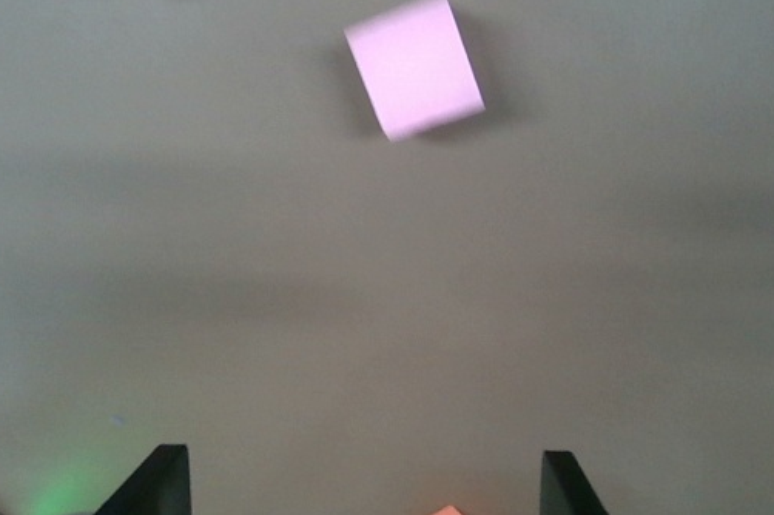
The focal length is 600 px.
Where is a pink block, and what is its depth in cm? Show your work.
Position in the image: (415, 68)
Endpoints: (366, 86), (464, 49)
Size in the image = sqrt((464 - 366)^2 + (86 - 49)^2) = 105 px
Actual size ≈ 5.9 cm
Depth = focal length * actual size / size in the image = 600 * 5.9 / 105 = 33.7 cm
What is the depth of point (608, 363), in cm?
44.8
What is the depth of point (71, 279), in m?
0.463
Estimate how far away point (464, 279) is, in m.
0.437
